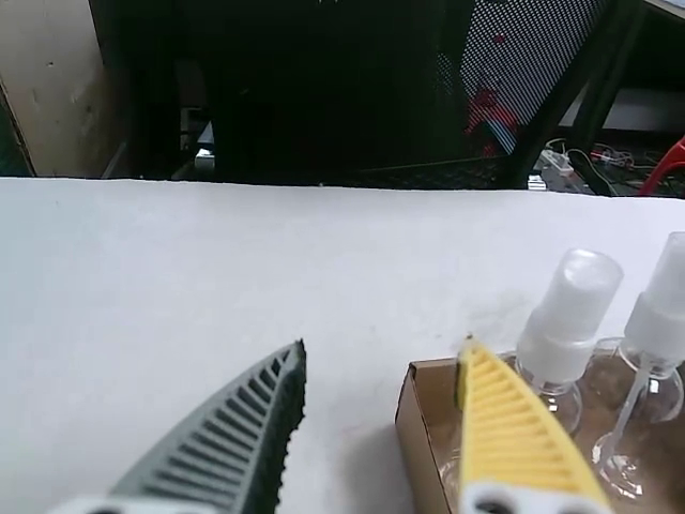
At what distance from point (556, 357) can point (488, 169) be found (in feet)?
1.775

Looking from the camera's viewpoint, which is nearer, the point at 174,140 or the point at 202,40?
the point at 202,40

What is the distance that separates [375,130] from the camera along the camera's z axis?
57.7 cm

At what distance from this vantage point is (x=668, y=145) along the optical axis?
2.366m

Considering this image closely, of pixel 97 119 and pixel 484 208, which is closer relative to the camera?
pixel 484 208

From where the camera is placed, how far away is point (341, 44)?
1.578 feet

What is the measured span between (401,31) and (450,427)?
1.216 feet

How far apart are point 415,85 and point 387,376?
0.356 meters

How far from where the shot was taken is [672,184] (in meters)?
1.725

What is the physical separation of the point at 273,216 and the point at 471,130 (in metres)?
0.315

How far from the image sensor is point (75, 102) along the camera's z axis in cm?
109.0

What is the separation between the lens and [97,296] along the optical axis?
0.318 metres

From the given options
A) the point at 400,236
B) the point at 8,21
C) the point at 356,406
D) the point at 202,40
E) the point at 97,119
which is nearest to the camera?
the point at 356,406

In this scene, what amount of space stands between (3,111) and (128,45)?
682 mm

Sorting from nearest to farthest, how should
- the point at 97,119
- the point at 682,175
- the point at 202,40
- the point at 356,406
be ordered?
the point at 356,406 → the point at 202,40 → the point at 97,119 → the point at 682,175

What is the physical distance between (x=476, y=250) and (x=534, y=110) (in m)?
0.289

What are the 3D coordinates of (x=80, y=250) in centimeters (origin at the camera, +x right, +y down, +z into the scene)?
(-19.0, -0.6, 35.0)

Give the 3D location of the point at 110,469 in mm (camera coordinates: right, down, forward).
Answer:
(-113, 102, 234)

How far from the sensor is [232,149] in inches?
24.39

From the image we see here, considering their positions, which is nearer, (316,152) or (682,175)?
(316,152)

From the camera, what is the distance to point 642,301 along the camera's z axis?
17.9 centimetres

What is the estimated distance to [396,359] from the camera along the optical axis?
299 millimetres

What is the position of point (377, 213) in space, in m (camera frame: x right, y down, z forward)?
(0.029, -0.039, 0.416)
